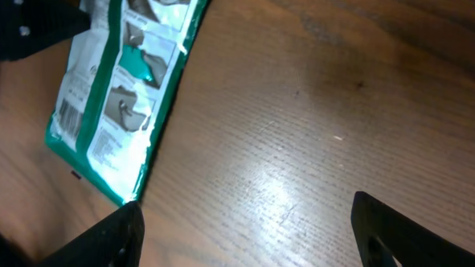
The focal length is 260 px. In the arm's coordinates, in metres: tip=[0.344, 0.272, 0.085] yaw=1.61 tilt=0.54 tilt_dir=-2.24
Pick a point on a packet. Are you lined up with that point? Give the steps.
Packet: pixel (128, 56)
Spot straight below the gripper: (298, 164)
Gap right in the picture ≈ -0.134 m
Gap up in the picture ≈ 0.078 m
Picture right, in the arm's axes = (cos(yaw), sin(yaw)) = (cos(1.61), sin(1.61)) = (-0.039, 0.999)
Picture up, in the arm's axes = (-sin(yaw), cos(yaw)) = (-0.999, -0.039)
Move = gap right · picture right + gap up · picture up = -0.134 · (-0.039, 0.999) + 0.078 · (-0.999, -0.039) = (-0.073, -0.137) m
New position = tip + move = (0.344, 0.272) + (-0.073, -0.137) = (0.271, 0.135) m
Length of the move = √((-0.073)² + (-0.137)²) = 0.155 m
Lined up (within 0.02 m)? 0.155 ≥ 0.02, so no
